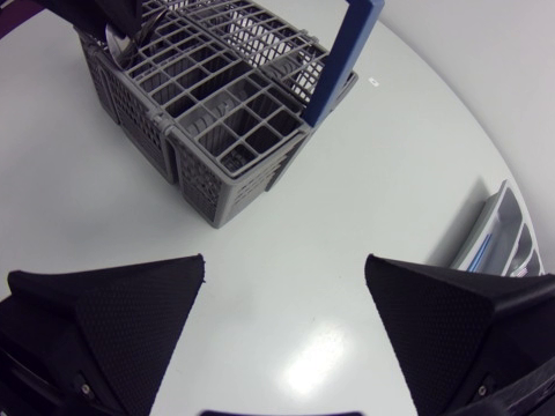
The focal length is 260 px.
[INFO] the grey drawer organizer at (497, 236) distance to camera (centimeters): 36.2
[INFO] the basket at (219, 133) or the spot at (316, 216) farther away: spot at (316, 216)
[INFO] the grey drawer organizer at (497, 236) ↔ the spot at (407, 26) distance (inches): 20.7
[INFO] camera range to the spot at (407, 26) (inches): 18.6
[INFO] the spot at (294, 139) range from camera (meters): 0.151
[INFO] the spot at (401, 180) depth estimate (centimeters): 33.0
